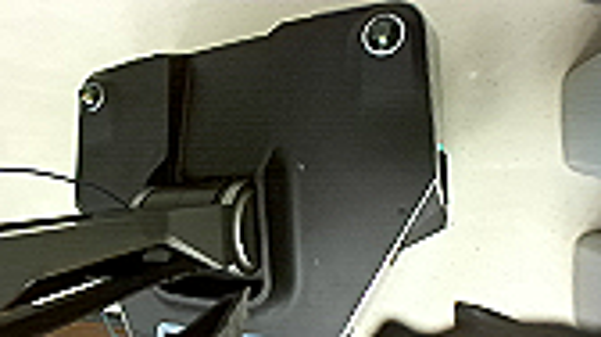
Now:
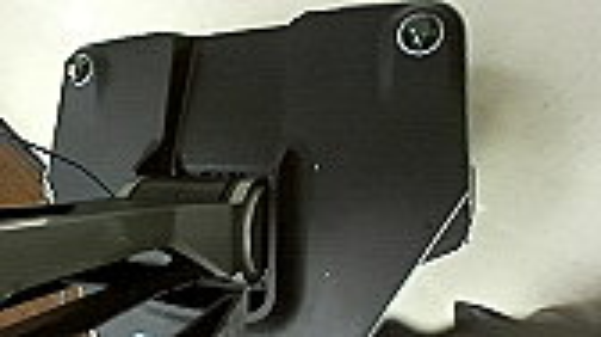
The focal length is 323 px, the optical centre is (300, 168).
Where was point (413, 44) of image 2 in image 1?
[377, 45]
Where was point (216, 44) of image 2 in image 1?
[207, 59]
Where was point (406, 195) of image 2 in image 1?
[381, 186]
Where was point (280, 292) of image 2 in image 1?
[275, 281]
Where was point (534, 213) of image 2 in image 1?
[529, 189]
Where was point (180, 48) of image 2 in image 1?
[175, 67]
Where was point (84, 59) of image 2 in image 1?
[94, 87]
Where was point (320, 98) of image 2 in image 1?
[298, 103]
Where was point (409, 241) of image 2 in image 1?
[386, 228]
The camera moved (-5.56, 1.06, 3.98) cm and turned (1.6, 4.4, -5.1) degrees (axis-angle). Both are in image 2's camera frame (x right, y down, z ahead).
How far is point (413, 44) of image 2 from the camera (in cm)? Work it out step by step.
Same point in image 1: (377, 45)
Lens distortion: small
With the camera's turn undone = (377, 45) rotated by (-1.6, -4.4, 5.1) degrees = (361, 63)
Shift in x = 361 - 413 = -52 px
Pixels from centre = 361 - 300 = 61 px
Depth = (focal length * move right - pixels from centre * move ahead) / shift = (323 * (-5.56) - 61 * 3.98) / (-52) = (-1795.88 - 242.78) / (-52) = -2038.66 / (-52) = 39.2 cm
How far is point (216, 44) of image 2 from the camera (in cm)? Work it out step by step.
Same point in image 1: (207, 59)
Lens distortion: small
With the camera's turn undone = (207, 59) rotated by (-1.6, -4.4, 5.1) degrees = (190, 57)
Shift in x = 190 - 216 = -26 px
Pixels from centre = 190 - 300 = -110 px
Depth = (focal length * move right - pixels from centre * move ahead) / shift = (323 * (-5.56) - (-110) * 3.98) / (-26) = (-1795.88 - (-437.8)) / (-26) = -1358.08 / (-26) = 52.2 cm
